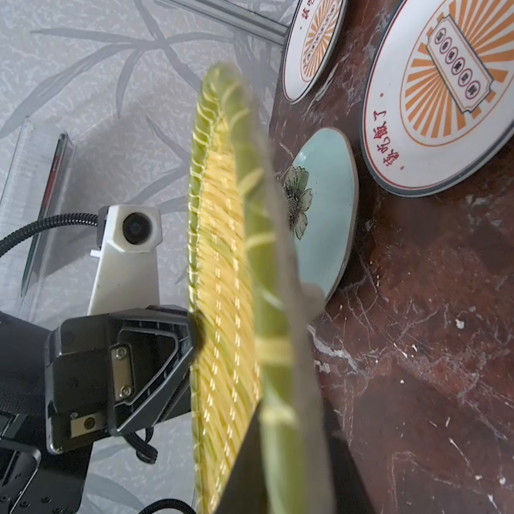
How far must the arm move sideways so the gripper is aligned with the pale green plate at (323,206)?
3.3 cm right to line up with the pale green plate at (323,206).
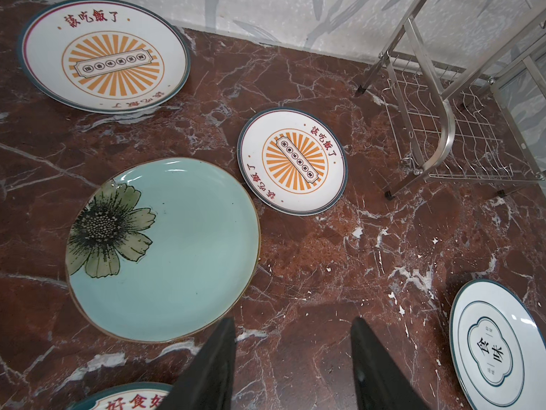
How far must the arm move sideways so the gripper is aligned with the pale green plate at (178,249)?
14.2 cm left to line up with the pale green plate at (178,249).
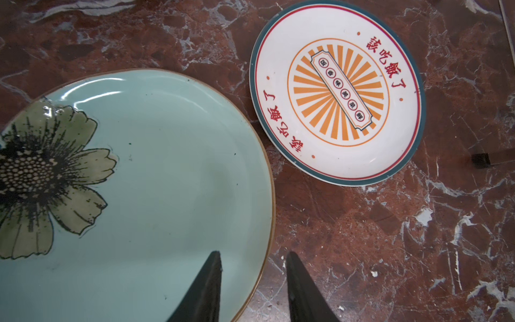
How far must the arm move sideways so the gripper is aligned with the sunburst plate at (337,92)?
8.2 cm right to line up with the sunburst plate at (337,92).
